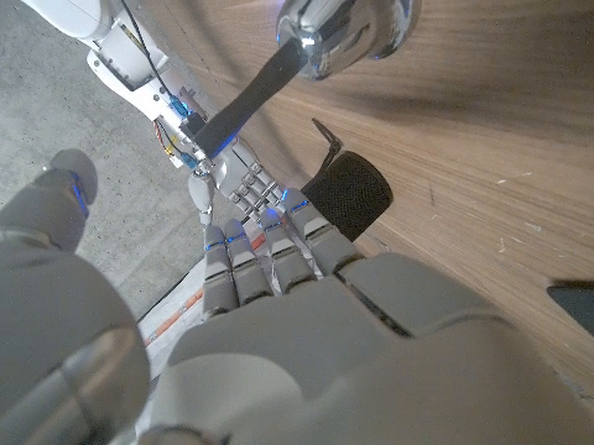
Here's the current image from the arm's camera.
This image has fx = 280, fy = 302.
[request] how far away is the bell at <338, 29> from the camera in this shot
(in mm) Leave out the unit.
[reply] 146
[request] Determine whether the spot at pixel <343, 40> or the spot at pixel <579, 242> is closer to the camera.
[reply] spot at pixel <343, 40>
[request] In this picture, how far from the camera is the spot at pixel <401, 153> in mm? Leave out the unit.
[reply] 255
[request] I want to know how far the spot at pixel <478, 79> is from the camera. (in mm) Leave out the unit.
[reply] 158
